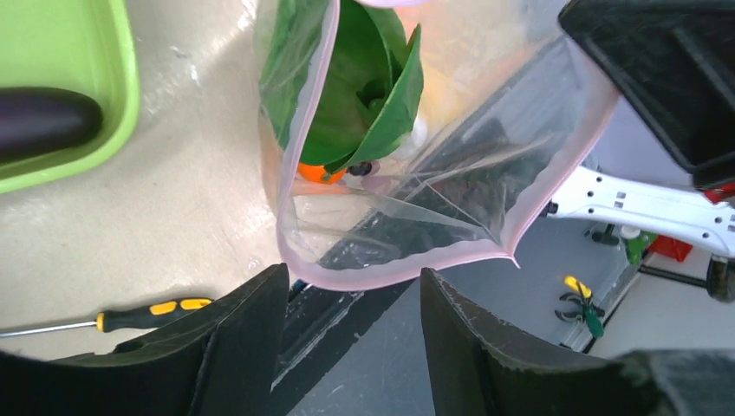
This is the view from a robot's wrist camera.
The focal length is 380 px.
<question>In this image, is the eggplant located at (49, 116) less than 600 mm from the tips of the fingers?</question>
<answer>Yes.</answer>
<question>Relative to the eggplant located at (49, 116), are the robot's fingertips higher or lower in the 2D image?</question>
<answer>Lower.</answer>
